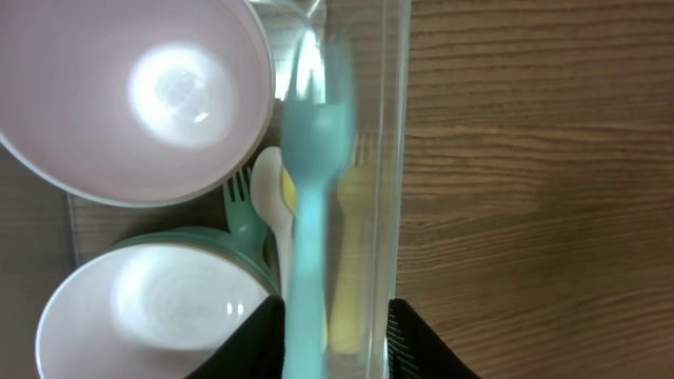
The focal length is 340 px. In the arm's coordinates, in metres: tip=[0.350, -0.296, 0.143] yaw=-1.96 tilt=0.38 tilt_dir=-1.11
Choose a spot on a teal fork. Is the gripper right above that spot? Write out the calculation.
Teal fork: at (246, 224)
Where the gripper would land: (284, 206)
Offset right in the picture ≈ -0.023 m
Offset up in the picture ≈ -0.014 m
Picture right, in the arm's axes = (cos(yaw), sin(yaw)) = (cos(-1.96), sin(-1.96)) = (-0.379, -0.925)
Picture up, in the arm's axes = (-sin(yaw), cos(yaw)) = (0.925, -0.379)
Move = offset right * picture right + offset up * picture up = -0.023 * (-0.379, -0.925) + (-0.014) * (0.925, -0.379) = (-0.004, 0.027) m
Goal = tip + move = (0.350, -0.296) + (-0.004, 0.027) = (0.346, -0.269) m
Distance to move = sqrt((-0.004)^2 + 0.027^2) = 0.027 m
Lined up (within 0.02 m)? 0.027 >= 0.02, so no
